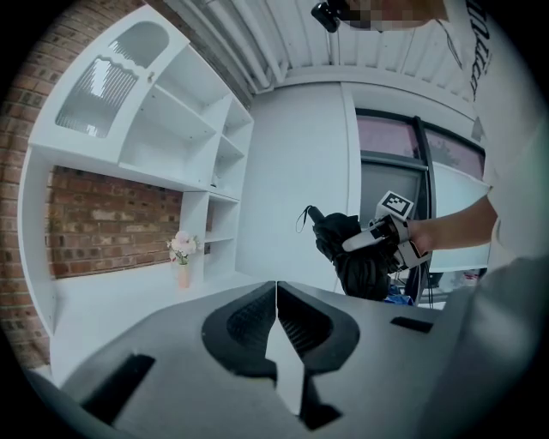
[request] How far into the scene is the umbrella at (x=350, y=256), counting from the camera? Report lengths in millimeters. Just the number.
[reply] 212
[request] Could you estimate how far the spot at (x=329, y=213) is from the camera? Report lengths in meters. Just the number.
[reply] 0.966
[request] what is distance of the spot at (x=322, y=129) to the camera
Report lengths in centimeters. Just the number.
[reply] 100.7
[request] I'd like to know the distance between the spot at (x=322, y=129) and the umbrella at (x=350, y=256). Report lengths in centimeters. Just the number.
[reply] 123.0
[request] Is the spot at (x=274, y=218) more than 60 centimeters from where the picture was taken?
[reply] Yes.
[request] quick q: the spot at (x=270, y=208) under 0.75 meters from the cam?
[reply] No.
